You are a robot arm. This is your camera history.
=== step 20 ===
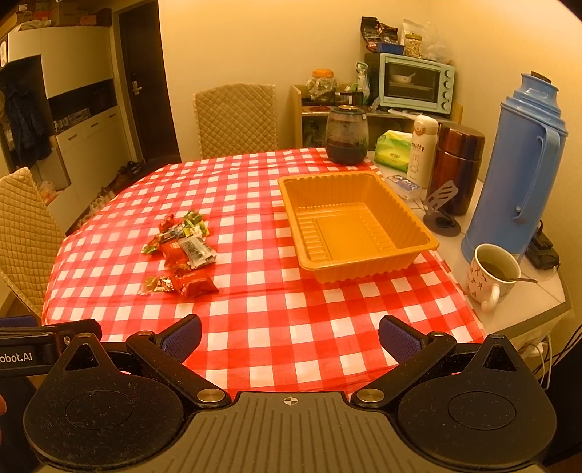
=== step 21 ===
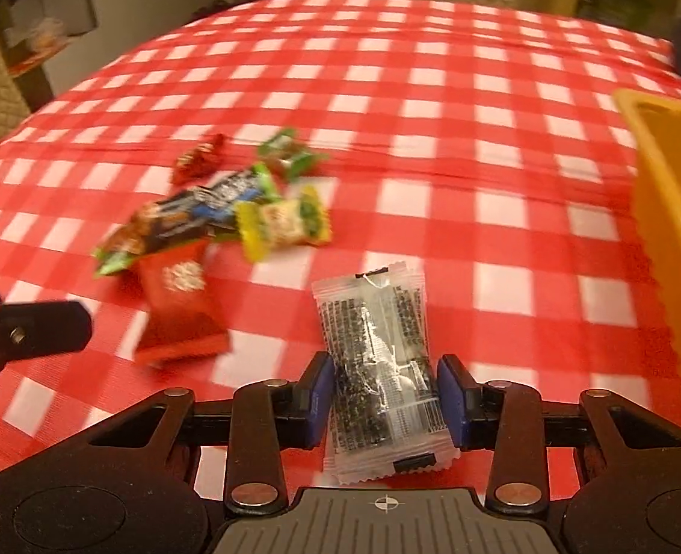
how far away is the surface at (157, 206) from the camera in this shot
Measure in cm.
The distance from the camera to the surface at (157, 206) is 22.4 centimetres.
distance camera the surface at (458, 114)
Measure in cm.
The estimated depth of the surface at (458, 114) from the camera is 30.0 centimetres.
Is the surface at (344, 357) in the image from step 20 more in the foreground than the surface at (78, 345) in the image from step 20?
no
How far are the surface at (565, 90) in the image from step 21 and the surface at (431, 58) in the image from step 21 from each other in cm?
The distance of the surface at (565, 90) in the image from step 21 from the surface at (431, 58) in the image from step 21 is about 12.2 centimetres.
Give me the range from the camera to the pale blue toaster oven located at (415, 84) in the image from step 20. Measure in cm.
The pale blue toaster oven located at (415, 84) in the image from step 20 is at a depth of 111.9 centimetres.
